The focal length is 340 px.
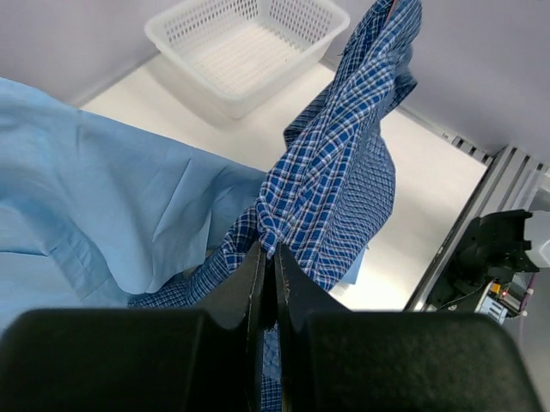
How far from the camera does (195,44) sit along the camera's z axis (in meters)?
0.722

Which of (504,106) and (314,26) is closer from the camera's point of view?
(504,106)

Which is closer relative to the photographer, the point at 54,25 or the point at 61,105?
the point at 61,105

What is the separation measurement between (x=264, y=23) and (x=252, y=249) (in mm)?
815

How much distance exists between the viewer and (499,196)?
2.106 feet

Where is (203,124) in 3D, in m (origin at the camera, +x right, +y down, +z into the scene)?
(-0.145, -0.169, 0.662)

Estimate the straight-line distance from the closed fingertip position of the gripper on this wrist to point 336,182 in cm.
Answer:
4.5

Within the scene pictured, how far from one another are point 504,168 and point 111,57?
0.826 meters

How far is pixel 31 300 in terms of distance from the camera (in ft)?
1.218

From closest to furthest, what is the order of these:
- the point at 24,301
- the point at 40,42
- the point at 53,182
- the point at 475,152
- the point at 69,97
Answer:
the point at 53,182 → the point at 24,301 → the point at 40,42 → the point at 69,97 → the point at 475,152

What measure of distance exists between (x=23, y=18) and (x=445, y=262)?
0.780m

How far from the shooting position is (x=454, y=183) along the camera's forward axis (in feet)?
2.142

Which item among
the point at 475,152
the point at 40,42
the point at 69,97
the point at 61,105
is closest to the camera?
the point at 61,105

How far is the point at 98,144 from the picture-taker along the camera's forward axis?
252mm

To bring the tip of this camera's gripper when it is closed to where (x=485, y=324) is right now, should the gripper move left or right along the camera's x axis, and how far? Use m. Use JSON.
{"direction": "right", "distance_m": 0.023}

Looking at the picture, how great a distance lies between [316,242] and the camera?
0.148 meters

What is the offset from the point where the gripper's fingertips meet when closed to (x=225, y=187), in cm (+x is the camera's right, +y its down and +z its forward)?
(-5.9, -4.5, 25.4)

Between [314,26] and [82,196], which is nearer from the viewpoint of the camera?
[82,196]

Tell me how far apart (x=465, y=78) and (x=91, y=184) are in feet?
2.286

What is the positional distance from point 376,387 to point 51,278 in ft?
1.323

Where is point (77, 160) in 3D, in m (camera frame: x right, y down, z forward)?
(-0.150, -0.037, 0.250)

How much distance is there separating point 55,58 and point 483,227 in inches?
29.79

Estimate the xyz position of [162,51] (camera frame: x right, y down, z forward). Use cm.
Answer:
(-20.6, -28.7, 60.3)

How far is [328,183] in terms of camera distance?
0.512 ft

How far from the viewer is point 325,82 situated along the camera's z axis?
29.03 inches

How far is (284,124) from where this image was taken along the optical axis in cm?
67.6

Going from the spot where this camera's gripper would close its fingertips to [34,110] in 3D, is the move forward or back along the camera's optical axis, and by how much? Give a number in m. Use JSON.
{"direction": "forward", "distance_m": 0.072}
